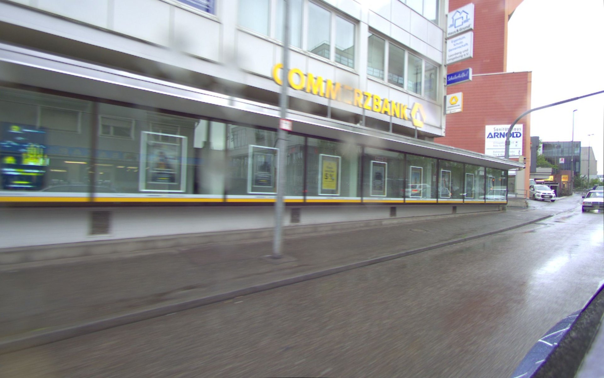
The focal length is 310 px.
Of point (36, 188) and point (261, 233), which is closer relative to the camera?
point (36, 188)

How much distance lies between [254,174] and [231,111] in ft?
5.99

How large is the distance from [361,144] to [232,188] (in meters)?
4.52

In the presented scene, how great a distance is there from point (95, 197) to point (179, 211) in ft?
5.83

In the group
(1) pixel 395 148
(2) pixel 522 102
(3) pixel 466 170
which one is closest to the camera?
(1) pixel 395 148

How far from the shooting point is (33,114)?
20.6ft

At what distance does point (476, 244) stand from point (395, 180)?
19.0ft

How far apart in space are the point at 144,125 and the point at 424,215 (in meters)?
10.9

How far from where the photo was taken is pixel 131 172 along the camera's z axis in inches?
288

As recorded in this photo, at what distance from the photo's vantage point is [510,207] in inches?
737

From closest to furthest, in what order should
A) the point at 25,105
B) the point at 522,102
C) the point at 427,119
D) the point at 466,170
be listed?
the point at 25,105 → the point at 427,119 → the point at 466,170 → the point at 522,102

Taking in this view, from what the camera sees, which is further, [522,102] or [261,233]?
[522,102]

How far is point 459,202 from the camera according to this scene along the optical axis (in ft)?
48.3

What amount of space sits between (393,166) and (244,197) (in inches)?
320

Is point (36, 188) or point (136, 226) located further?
point (136, 226)

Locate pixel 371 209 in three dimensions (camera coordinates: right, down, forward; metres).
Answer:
(2.74, 0.85, 11.55)

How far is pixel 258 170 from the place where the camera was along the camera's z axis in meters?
8.45

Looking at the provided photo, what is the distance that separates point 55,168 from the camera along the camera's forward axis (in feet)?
21.4

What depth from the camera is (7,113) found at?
609 centimetres

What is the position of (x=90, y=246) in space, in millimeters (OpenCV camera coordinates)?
(-3893, 1093, 5856)

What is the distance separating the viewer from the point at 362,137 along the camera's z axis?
10052mm

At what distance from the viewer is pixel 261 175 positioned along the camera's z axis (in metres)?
8.50

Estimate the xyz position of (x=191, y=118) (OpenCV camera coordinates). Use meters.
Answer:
(-2.54, -1.53, 7.42)
